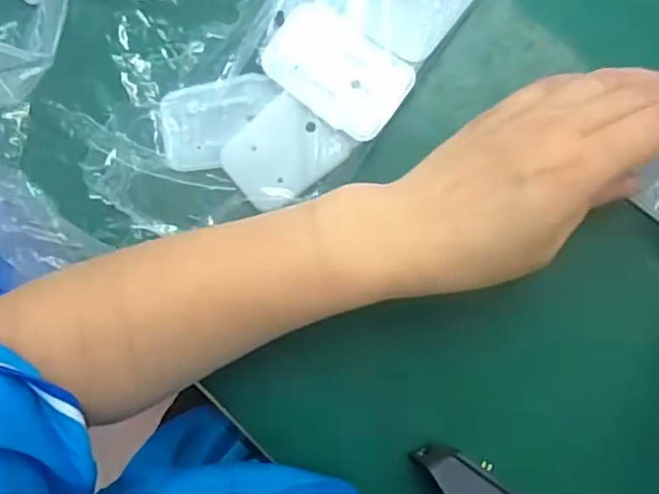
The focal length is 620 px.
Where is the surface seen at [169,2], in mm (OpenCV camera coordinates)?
(-85, -129, 323)

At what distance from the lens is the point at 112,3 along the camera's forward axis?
32.5 cm

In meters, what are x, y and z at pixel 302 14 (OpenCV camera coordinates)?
(-0.014, -0.114, 0.303)

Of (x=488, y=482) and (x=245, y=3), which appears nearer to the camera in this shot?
(x=488, y=482)

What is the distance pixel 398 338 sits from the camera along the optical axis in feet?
1.077

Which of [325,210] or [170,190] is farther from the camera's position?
[170,190]

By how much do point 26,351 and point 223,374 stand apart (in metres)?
0.101

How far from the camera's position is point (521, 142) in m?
0.244

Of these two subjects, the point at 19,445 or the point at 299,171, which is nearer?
the point at 19,445

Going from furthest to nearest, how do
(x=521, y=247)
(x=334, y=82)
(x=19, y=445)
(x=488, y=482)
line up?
(x=334, y=82)
(x=488, y=482)
(x=521, y=247)
(x=19, y=445)

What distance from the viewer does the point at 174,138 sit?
313 millimetres

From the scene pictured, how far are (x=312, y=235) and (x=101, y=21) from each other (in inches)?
7.07

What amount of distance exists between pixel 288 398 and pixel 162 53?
194 mm

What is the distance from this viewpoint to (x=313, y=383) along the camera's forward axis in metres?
0.326

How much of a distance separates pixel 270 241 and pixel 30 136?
0.162 meters

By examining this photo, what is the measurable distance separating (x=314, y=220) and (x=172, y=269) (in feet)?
0.209

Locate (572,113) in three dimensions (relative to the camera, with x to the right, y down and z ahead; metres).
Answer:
(0.094, -0.052, 0.247)

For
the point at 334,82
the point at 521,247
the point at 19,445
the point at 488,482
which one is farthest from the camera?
the point at 334,82

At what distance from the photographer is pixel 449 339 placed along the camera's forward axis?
1.081 feet

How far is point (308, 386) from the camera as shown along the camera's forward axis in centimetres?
32.5

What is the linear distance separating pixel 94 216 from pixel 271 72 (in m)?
0.121

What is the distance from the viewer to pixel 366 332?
32.8 cm

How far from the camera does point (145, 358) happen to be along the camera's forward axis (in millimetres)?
262
